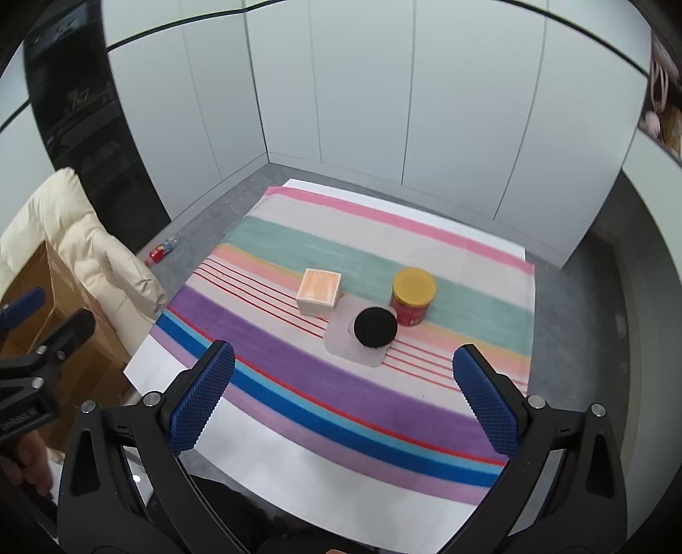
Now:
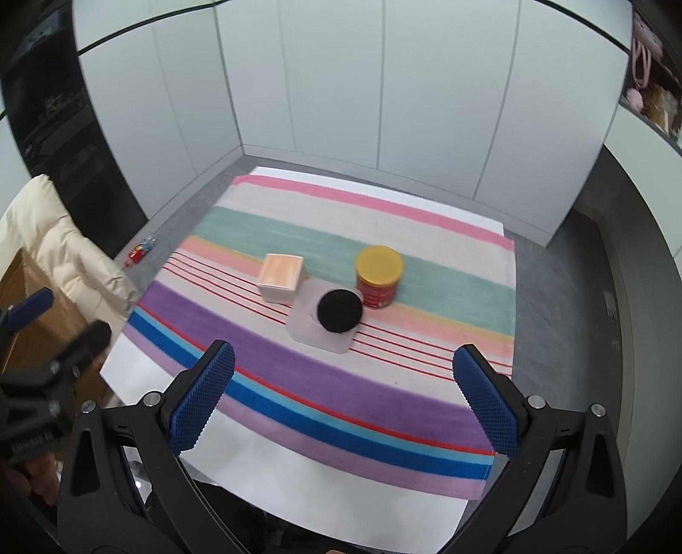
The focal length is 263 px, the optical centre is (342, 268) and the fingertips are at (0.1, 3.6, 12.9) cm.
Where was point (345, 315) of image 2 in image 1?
[379, 331]
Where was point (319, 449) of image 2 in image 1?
[347, 455]
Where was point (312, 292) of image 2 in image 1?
[349, 309]
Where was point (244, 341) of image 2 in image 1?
[278, 351]
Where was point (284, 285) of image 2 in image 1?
[324, 300]
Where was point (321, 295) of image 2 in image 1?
[358, 311]
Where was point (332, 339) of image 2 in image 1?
[367, 354]
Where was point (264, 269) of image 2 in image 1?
[303, 283]
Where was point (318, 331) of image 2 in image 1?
[354, 346]
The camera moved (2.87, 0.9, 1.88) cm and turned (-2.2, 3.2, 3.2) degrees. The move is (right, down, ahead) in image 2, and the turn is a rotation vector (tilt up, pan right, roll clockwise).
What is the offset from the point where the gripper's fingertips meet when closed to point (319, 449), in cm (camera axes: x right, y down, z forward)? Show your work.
Same point in image 1: (347, 455)
Lens distortion: too large to triangulate
Depth by eye: about 23.2 cm
Right of the camera: about -2.4 cm
Down from the camera: about 19.4 cm
Offset = (right, down, depth) - fingertips = (-2.4, 19.4, 23.2) - (0.1, 3.6, 12.9) = (-2.5, 15.8, 10.3) cm
If I closed now, would that point be between the fingertips? no
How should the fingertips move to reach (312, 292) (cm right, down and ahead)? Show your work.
Same point in image 1: (349, 309)
Lens distortion: small
With the camera's turn undone = (349, 309) rotated by (2.2, -3.2, -3.2) degrees = (336, 299)
Disparity in x = 336 - 312 = 24 px
Pixels from centre = 336 - 342 = -6 px
Depth = (focal length * move right - pixels from centre * move ahead) / disparity = (263 * 2.87 - (-6) * 1.88) / 24 = (754.81 - (-11.28)) / 24 = 766.09 / 24 = 31.9 cm
Right of the camera = (x - centre x) * depth / focal length = (312 - 342) * 31.9 / 263 = -3.6 cm
Down from the camera = (y - centre y) * depth / focal length = (292 - 268) * 31.9 / 263 = 2.9 cm
Offset = (right, down, depth) - fingertips = (-3.6, 2.9, 31.9) - (0.1, 3.6, 12.9) = (-3.7, -0.7, 19.0) cm
If I closed now, would that point be between the fingertips? no
